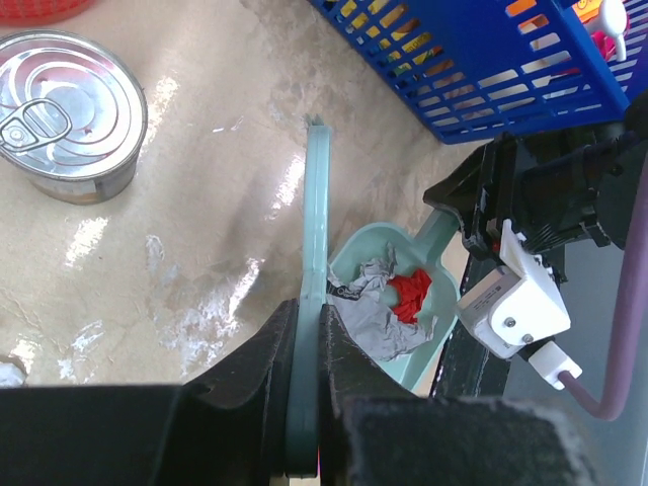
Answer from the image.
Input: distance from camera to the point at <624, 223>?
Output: As far as I can tell, the point at <624, 223> is 21.4 cm from the camera.
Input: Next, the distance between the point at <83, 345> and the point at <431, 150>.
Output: The Euclidean distance from the point at <83, 345> to the point at <431, 150> measures 39.3 cm.
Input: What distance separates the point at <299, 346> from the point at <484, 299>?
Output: Going straight from the point at <299, 346> to the point at <484, 299> covers 14.8 cm.
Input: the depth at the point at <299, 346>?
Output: Along the camera's viewing axis, the point at <299, 346> is 11.7 cm out.
